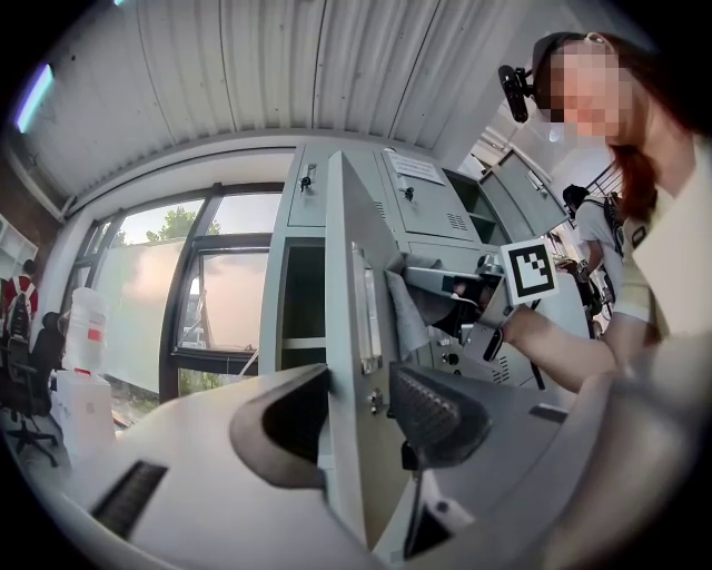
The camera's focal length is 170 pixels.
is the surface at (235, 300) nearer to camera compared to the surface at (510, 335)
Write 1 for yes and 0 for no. 0
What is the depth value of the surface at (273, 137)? Close to 42.7 inches.
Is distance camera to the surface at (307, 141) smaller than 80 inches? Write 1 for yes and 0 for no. 1
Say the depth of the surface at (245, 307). Close to 43.1 inches.
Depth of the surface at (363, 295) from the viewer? 4.9 inches from the camera.
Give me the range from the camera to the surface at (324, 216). I'd say 15.3 inches.
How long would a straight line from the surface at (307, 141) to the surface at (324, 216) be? Somewhere around 55.3 inches.
